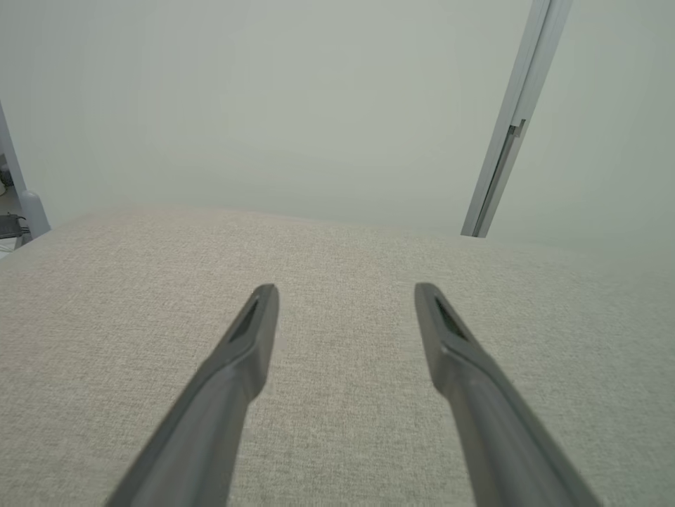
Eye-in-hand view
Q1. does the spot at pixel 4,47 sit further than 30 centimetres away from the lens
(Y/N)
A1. Y

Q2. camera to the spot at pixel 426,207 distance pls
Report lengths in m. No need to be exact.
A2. 0.72

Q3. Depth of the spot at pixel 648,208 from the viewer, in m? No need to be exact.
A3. 0.71

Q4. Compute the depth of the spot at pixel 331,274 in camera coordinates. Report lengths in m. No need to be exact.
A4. 0.34

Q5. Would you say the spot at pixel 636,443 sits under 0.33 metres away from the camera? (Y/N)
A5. Y

